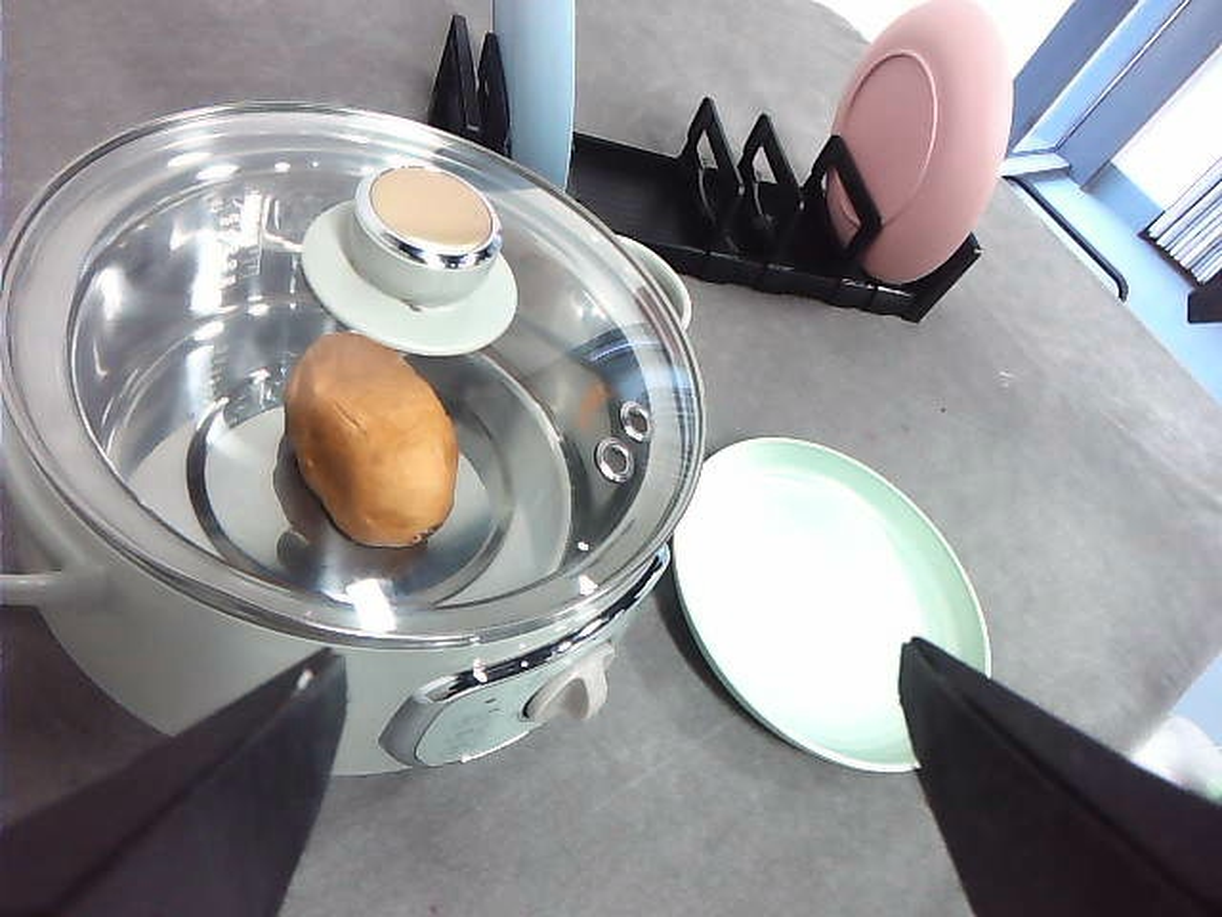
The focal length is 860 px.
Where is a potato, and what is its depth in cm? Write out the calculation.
Position in the image: (367, 425)
Endpoints: (308, 351), (435, 528)
Size in the image = sqrt((435 - 308)^2 + (528 - 351)^2) = 218 px
Physical size ≈ 8.6 cm
Depth = focal length * physical size / size in the image = 860 * 8.6 / 218 = 33.9 cm
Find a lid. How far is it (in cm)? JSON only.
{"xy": [163, 310], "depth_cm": 33.9}
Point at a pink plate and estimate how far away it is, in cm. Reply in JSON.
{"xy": [923, 115], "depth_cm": 59.8}
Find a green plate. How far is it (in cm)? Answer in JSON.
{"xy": [812, 568], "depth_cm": 52.3}
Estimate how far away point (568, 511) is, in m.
0.408
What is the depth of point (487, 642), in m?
0.264
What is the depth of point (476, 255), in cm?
27.3
